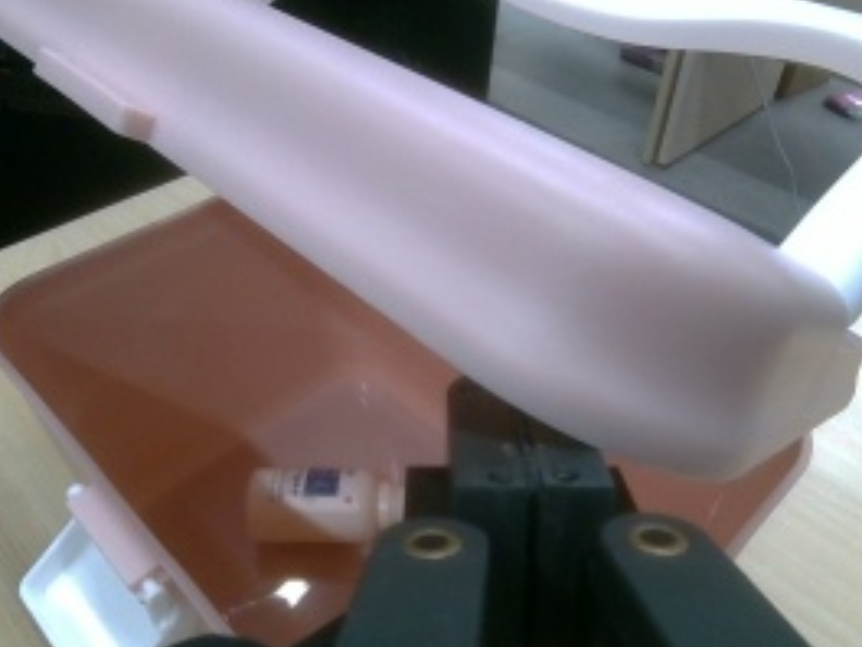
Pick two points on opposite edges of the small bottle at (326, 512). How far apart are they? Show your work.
True size ≈ 3.0 cm
Edge pixels: (326, 468), (326, 540)
Size in pixels = 540 - 468 = 72 px
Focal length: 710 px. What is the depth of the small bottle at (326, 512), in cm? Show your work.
Distance = focal length × true size / size in pixels = 710 × 3.0 / 72 = 29.6 cm
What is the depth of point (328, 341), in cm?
35.2
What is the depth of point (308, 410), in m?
0.360
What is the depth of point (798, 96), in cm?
201.1
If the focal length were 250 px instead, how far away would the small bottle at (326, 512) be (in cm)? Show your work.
Distance = focal length × true size / size in pixels = 250 × 3.0 / 72 = 10.4 cm
